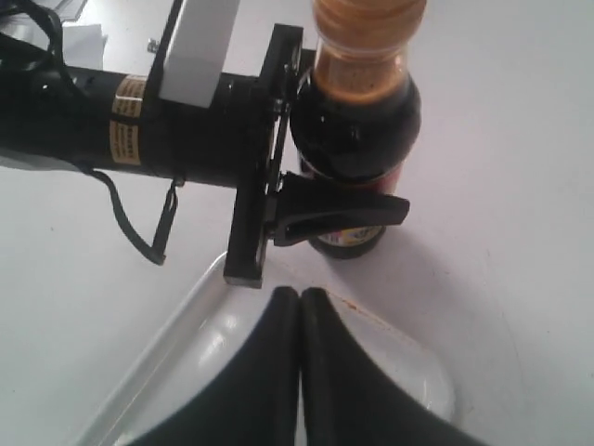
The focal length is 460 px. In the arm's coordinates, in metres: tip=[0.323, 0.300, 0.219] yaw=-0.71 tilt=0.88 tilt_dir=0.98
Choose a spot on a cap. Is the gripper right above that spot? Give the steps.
Cap: pixel (367, 19)
Going straight down, the gripper lands at: (331, 411)
Gap right in the picture: about 0.026 m
Gap up in the picture: about 0.099 m
Picture right, in the arm's axes = (cos(yaw), sin(yaw)) = (cos(-0.71), sin(-0.71)) = (0.758, -0.652)
Picture up, in the arm's axes = (-sin(yaw), cos(yaw)) = (0.652, 0.758)
Move = gap right * picture right + gap up * picture up = 0.026 * (0.758, -0.652) + 0.099 * (0.652, 0.758) = (0.084, 0.058) m
New position = tip + move = (0.323, 0.300) + (0.084, 0.058) = (0.407, 0.358) m
Distance to move = sqrt(0.084^2 + 0.058^2) = 0.102 m
Lined up (within 0.02 m)? 0.102 >= 0.02, so no
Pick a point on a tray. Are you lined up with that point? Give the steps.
Tray: pixel (187, 345)
Going straight down, the gripper lands at: (331, 411)
Gap right in the picture: about -0.103 m
Gap up in the picture: about 0.043 m
Picture right, in the arm's axes = (cos(yaw), sin(yaw)) = (cos(-0.71), sin(-0.71)) = (0.758, -0.652)
Picture up, in the arm's axes = (-sin(yaw), cos(yaw)) = (0.652, 0.758)
Move = gap right * picture right + gap up * picture up = -0.103 * (0.758, -0.652) + 0.043 * (0.652, 0.758) = (-0.050, 0.100) m
New position = tip + move = (0.323, 0.300) + (-0.050, 0.100) = (0.273, 0.400) m
Distance to move = sqrt((-0.050)^2 + 0.100^2) = 0.112 m
Lined up (within 0.02 m)? 0.112 >= 0.02, so no
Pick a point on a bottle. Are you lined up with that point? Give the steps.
Bottle: pixel (357, 139)
Going straight down, the gripper lands at: (331, 411)
Gap right in the picture: about 0.023 m
Gap up in the picture: about 0.096 m
Picture right, in the arm's axes = (cos(yaw), sin(yaw)) = (cos(-0.71), sin(-0.71)) = (0.758, -0.652)
Picture up, in the arm's axes = (-sin(yaw), cos(yaw)) = (0.652, 0.758)
Move = gap right * picture right + gap up * picture up = 0.023 * (0.758, -0.652) + 0.096 * (0.652, 0.758) = (0.080, 0.058) m
New position = tip + move = (0.323, 0.300) + (0.080, 0.058) = (0.403, 0.358) m
Distance to move = sqrt(0.080^2 + 0.058^2) = 0.099 m
Lined up (within 0.02 m)? 0.099 >= 0.02, so no
